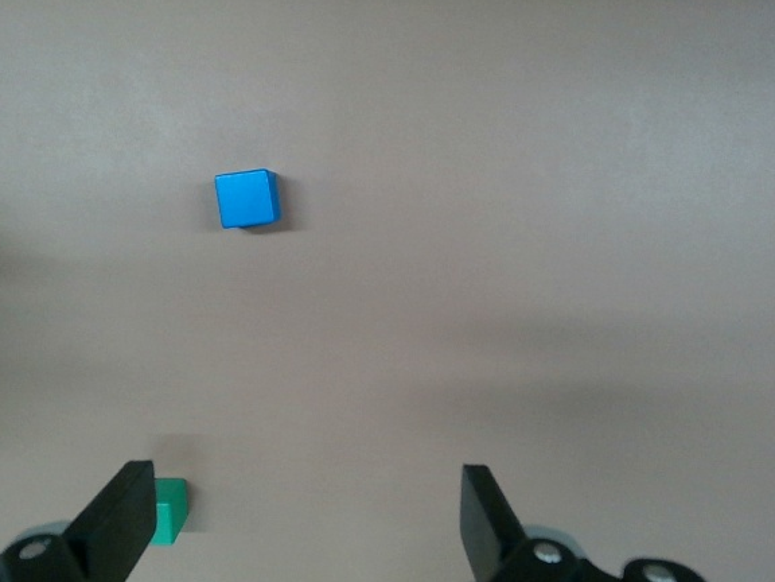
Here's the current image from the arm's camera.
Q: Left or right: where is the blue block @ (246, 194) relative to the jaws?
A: left
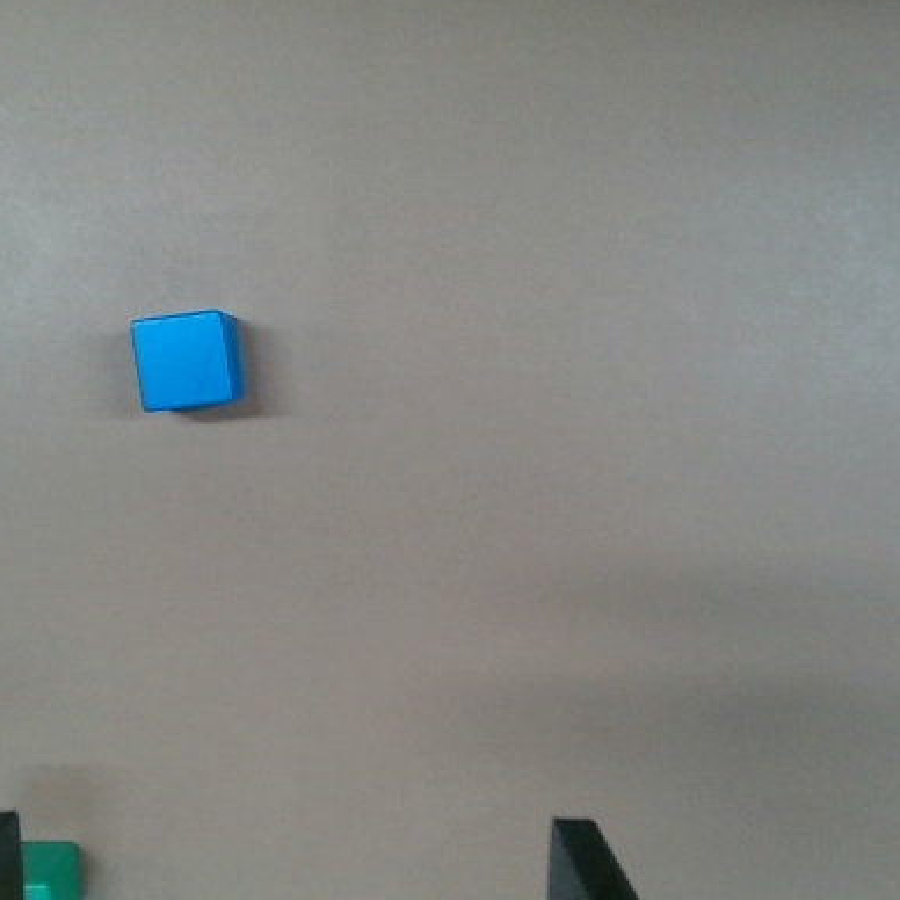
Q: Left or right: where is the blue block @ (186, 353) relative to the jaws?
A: left
